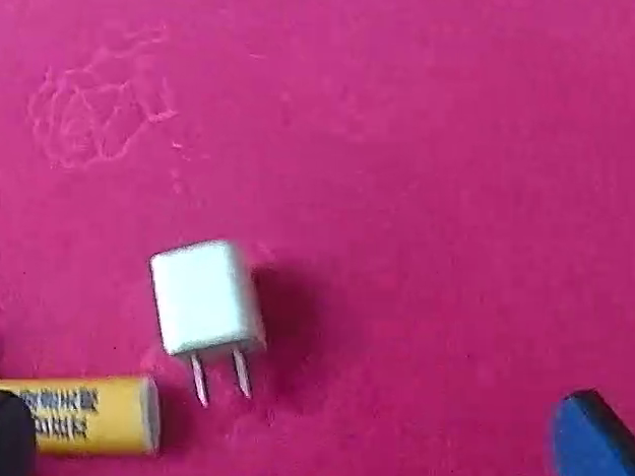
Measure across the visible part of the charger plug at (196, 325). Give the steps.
True size ≈ 2.8 cm
Endpoints: (160, 334), (259, 312)
Size in pixels = sqrt((259 - 160)^2 + (334 - 312)^2) = 101 px
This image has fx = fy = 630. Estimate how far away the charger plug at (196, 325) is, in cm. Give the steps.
Depth = focal length * true size / size in pixels = 630 * 2.8 / 101 = 17.5 cm
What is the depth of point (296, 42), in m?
0.233
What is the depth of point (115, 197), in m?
0.215
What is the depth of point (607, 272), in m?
0.185
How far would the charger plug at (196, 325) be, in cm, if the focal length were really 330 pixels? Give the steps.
Depth = focal length * true size / size in pixels = 330 * 2.8 / 101 = 9.1 cm
